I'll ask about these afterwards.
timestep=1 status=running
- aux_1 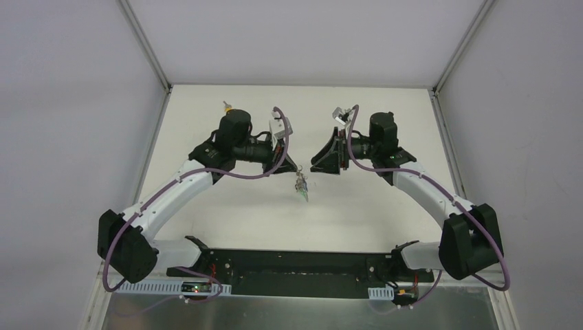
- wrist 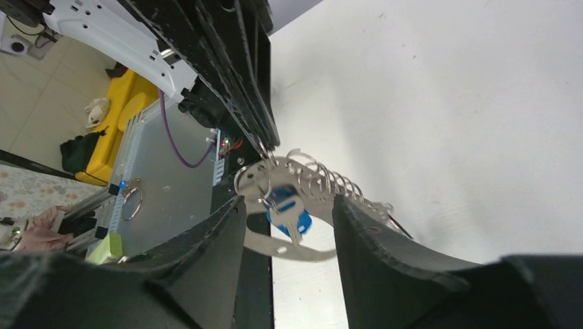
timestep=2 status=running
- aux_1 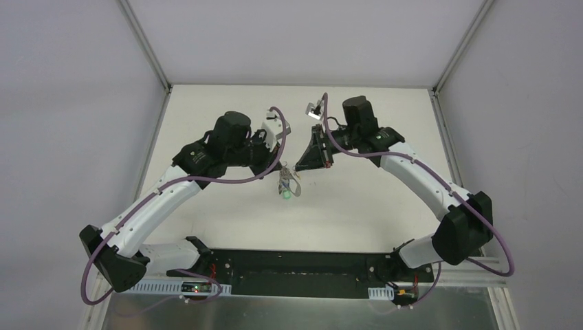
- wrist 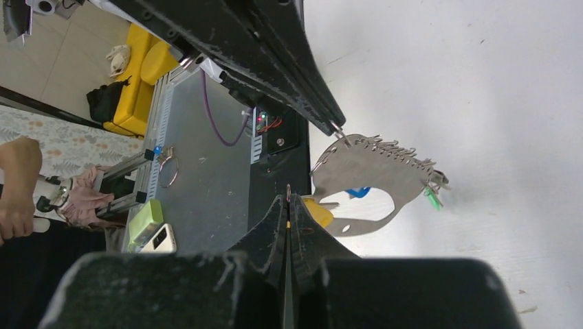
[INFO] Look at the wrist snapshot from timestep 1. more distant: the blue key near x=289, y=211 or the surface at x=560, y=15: The surface at x=560, y=15
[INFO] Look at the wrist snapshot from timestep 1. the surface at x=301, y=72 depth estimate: 22.5 in
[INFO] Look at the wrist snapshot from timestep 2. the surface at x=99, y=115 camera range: 90.9 in
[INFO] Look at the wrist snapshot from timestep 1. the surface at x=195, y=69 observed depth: 6.1 in
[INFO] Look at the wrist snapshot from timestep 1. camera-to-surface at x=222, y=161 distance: 23.1 in
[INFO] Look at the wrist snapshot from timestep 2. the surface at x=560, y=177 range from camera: 11.5 in
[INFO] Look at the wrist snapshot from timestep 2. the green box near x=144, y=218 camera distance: 27.4 in
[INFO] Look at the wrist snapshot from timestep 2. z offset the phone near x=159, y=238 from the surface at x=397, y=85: 8.8 in
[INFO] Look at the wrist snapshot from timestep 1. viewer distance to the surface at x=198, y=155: 25.7 in
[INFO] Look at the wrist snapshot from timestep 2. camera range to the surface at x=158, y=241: 26.0 in
